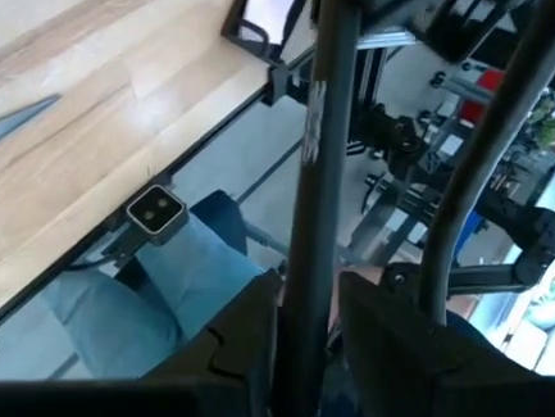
Operator: Depth estimate for pixel [276, 95], please. (in m)
Robot: 0.52
Operator: Estimate how far pixel [527, 9] lies from pixel [276, 95] in the physical scene. (in m)
Robot: 0.29
Operator: Looking at this photo, what's the depth of pixel [383, 229]? (in m)
Robot: 4.17
